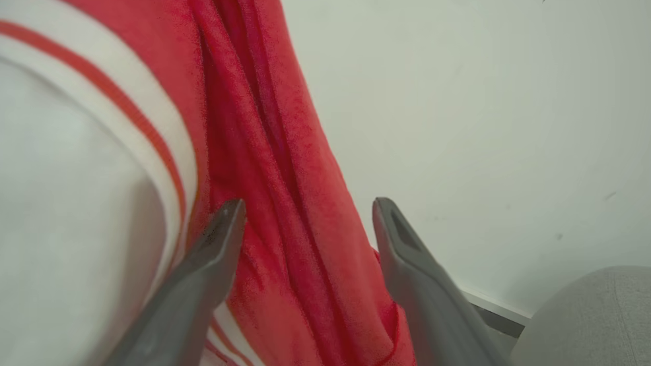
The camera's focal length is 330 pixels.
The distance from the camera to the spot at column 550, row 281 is 22in.
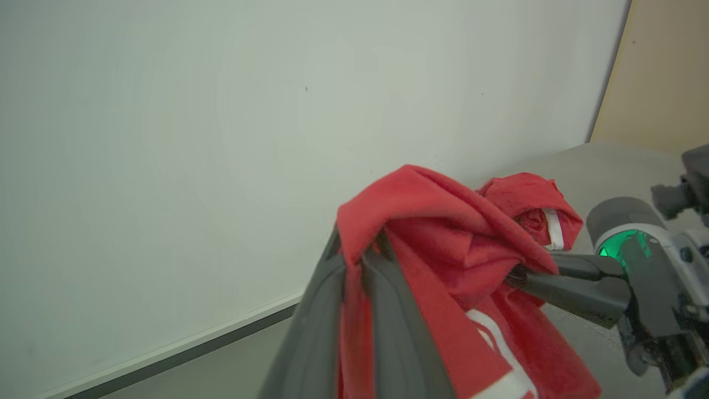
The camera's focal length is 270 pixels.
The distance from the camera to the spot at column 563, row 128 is 47in.
